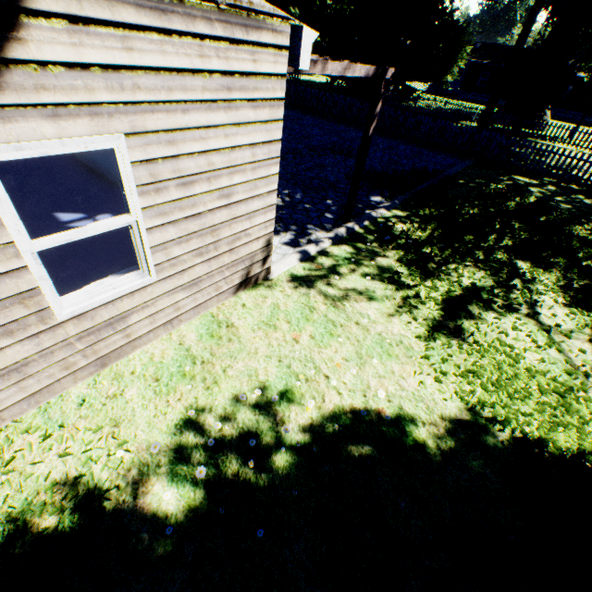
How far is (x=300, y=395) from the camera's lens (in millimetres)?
3734

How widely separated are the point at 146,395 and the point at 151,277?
1388mm

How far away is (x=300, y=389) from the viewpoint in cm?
379

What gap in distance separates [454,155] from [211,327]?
16.1 metres

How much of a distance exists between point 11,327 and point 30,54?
2.17 meters

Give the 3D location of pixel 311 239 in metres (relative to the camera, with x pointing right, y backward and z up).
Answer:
(0.35, -6.79, 1.30)

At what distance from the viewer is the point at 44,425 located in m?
3.10

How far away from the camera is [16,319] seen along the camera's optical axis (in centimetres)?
265

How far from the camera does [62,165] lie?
8.23 metres

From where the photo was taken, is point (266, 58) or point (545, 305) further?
point (545, 305)

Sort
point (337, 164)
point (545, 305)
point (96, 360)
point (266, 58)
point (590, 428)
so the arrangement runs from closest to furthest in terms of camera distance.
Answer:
point (266, 58), point (96, 360), point (590, 428), point (545, 305), point (337, 164)

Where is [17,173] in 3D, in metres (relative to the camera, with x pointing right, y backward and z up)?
(-7.07, -7.50, 3.11)

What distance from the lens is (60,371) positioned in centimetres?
323

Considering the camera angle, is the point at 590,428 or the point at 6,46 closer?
the point at 6,46

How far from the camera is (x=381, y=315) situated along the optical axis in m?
5.07

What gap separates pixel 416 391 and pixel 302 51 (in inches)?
177

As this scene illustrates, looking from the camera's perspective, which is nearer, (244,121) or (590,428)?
(244,121)

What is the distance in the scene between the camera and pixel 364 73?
518cm

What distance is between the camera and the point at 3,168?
761cm

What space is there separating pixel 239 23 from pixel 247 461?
14.3ft

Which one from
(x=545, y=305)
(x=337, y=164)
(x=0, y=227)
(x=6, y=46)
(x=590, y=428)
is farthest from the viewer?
(x=337, y=164)

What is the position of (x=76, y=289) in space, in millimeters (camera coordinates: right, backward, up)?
(-3450, -4648, 94)

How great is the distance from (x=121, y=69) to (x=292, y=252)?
4223 mm
